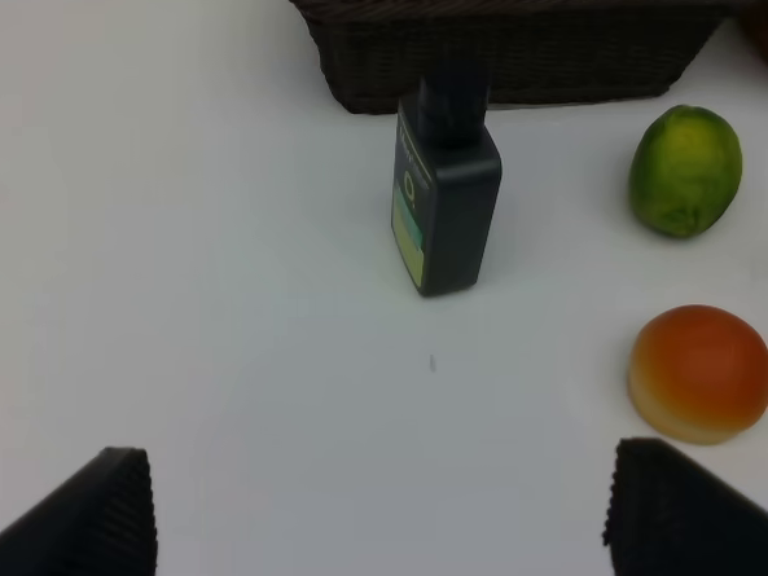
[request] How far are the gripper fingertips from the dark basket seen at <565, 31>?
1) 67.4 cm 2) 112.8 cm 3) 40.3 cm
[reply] 3
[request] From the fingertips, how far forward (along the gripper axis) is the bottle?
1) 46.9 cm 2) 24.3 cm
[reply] 2
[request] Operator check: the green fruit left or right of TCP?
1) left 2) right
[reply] 2
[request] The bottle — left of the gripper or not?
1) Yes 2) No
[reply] 2
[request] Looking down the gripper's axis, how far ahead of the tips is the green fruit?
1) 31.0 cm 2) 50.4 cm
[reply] 1
